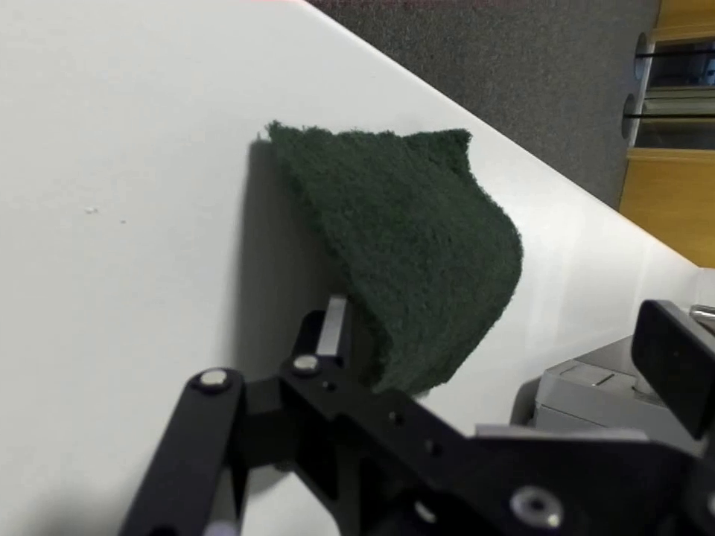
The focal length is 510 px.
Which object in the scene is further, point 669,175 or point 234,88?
point 669,175

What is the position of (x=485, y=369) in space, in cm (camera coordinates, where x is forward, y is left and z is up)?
(33.9, -8.6, -6.8)

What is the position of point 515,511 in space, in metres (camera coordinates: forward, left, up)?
(0.069, -0.022, -0.033)

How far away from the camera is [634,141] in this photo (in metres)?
4.324

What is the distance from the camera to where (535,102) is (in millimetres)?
2610

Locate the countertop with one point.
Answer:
(91, 298)

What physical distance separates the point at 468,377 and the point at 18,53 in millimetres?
277

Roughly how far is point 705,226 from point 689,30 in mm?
1532

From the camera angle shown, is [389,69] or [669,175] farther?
[669,175]

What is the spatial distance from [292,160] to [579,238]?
0.375 metres

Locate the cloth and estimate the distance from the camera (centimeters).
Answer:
(412,239), 17.1 centimeters

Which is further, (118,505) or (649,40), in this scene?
(649,40)

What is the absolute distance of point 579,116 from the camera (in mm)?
3183

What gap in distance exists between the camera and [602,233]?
1.718 ft

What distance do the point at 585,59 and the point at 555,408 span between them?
3307 millimetres

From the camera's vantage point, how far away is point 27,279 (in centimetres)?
11.9

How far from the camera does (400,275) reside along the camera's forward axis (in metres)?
0.159

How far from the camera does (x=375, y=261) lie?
0.507ft

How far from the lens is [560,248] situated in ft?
1.373
